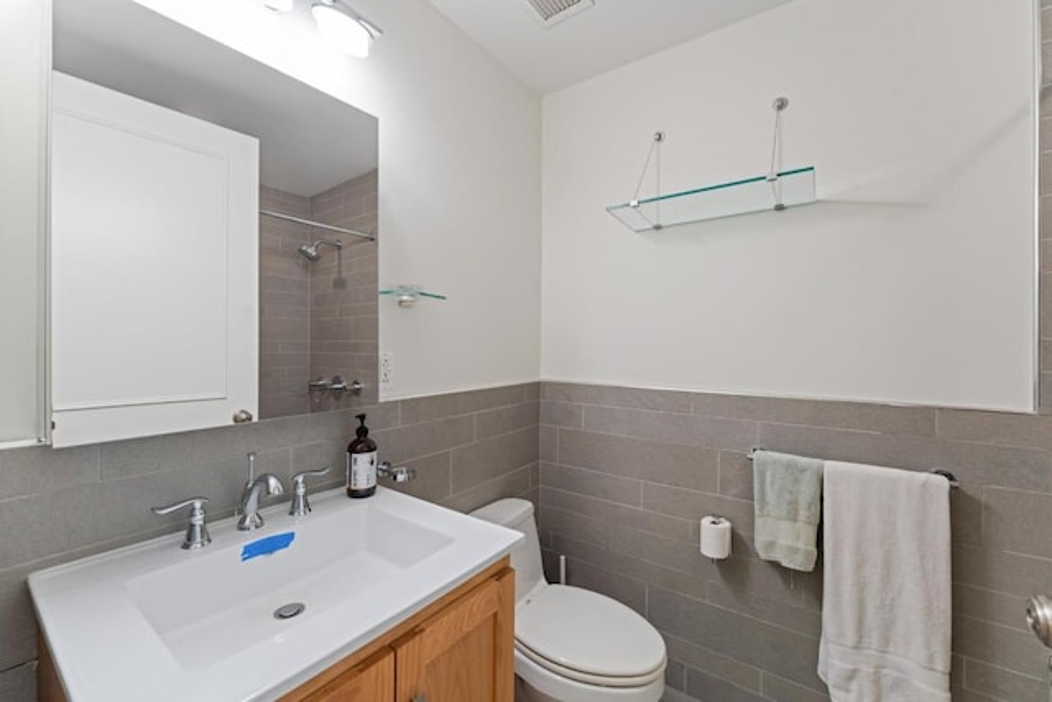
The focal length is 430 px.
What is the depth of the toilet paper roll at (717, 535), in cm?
150.1
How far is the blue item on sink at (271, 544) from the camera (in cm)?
97.1
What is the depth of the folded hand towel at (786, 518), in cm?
138.7
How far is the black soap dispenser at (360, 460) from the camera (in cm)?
120.4
